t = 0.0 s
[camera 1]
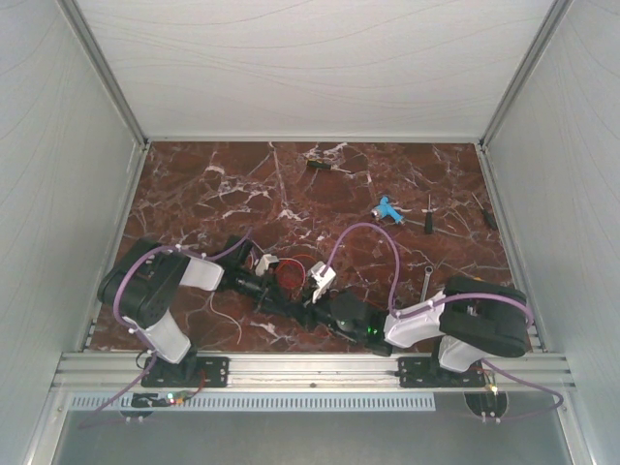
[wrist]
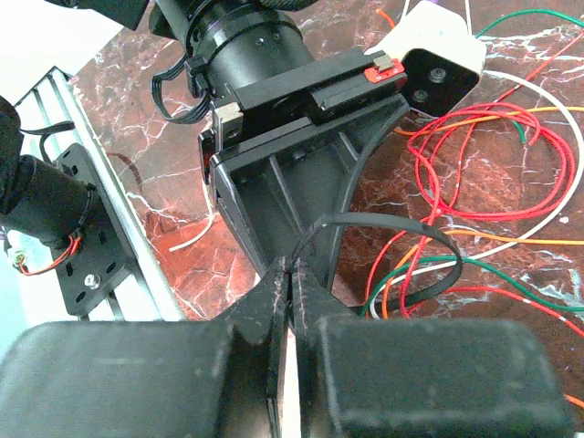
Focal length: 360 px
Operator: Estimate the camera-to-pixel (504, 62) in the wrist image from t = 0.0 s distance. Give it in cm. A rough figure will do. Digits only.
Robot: 23
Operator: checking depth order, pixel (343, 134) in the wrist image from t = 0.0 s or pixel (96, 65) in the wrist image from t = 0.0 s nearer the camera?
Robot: pixel (343, 134) in the wrist image from t = 0.0 s
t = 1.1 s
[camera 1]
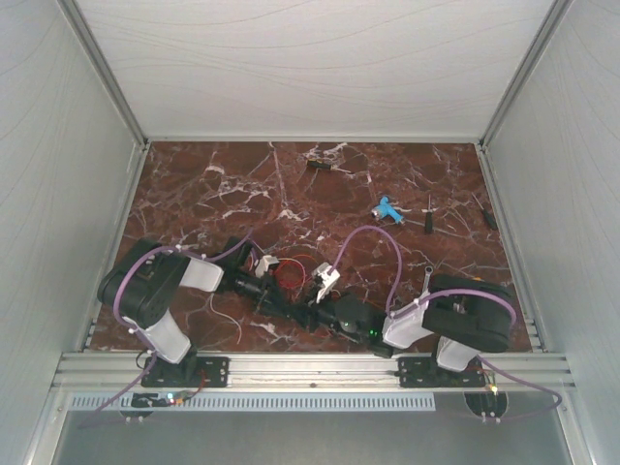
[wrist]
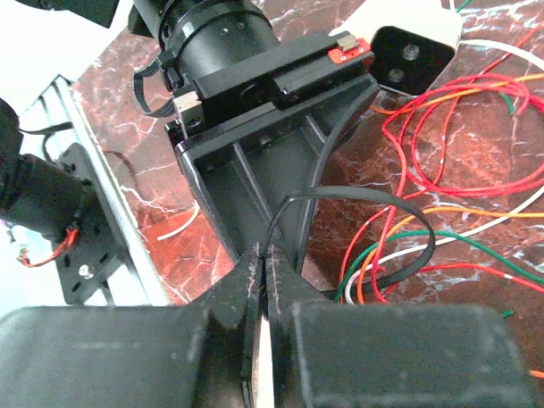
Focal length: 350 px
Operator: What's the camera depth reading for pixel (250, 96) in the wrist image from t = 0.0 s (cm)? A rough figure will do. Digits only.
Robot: 14
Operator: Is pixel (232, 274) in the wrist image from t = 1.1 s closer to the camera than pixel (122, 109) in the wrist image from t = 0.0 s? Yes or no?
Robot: yes
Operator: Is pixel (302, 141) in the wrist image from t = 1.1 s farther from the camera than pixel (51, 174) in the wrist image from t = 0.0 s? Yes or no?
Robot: no
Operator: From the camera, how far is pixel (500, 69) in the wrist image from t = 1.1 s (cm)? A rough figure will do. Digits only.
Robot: 20
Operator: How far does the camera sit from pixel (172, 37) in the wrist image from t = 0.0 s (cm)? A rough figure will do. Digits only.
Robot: 22
